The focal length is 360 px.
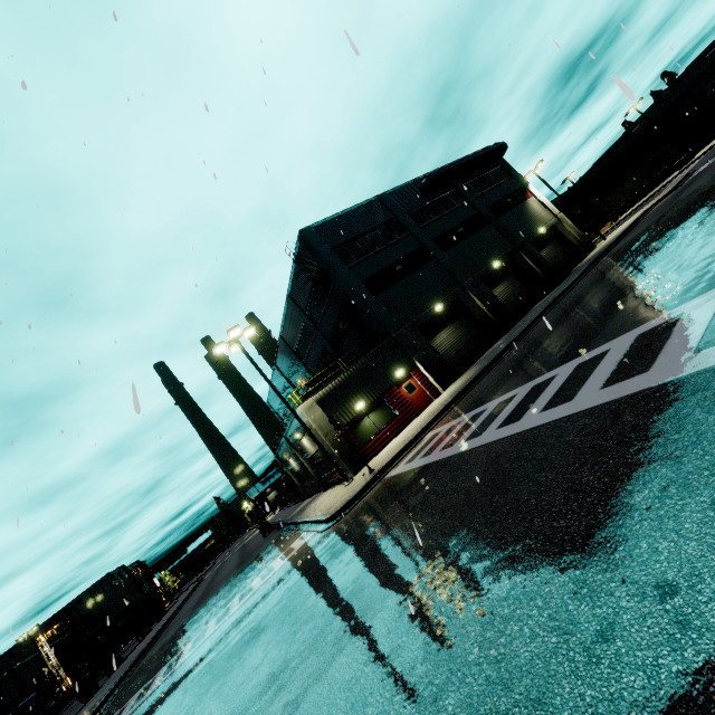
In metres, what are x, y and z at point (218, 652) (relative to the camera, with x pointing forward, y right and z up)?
(9.59, -3.73, -7.92)

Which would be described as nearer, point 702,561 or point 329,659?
point 702,561

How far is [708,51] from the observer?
2112 inches

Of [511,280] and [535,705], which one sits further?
[511,280]

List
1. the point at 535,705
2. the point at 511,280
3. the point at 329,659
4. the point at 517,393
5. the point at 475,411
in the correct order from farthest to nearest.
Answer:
the point at 511,280 > the point at 475,411 > the point at 517,393 > the point at 329,659 > the point at 535,705

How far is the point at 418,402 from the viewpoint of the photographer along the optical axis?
22484 millimetres

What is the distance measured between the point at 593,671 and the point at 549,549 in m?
1.33

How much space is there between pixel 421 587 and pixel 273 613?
6146mm

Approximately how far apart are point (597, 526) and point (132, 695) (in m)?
18.9

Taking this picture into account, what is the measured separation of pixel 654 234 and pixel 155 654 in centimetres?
3288

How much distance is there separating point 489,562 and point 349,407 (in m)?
17.0

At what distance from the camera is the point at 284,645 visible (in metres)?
6.54

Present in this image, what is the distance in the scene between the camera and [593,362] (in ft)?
24.0

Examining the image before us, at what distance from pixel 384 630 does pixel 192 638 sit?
15.0m

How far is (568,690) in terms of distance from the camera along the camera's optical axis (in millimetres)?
2264

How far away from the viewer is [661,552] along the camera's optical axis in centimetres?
260

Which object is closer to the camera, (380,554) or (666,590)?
(666,590)

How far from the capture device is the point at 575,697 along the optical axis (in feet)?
7.21

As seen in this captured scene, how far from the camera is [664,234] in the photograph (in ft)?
47.3

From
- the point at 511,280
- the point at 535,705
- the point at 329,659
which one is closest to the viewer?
the point at 535,705

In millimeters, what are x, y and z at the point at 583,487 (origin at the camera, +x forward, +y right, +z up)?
(3957, 2504, -1441)

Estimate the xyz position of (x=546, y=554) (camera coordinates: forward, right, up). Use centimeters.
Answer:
(347, 184, -192)

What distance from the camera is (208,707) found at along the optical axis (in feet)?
21.9
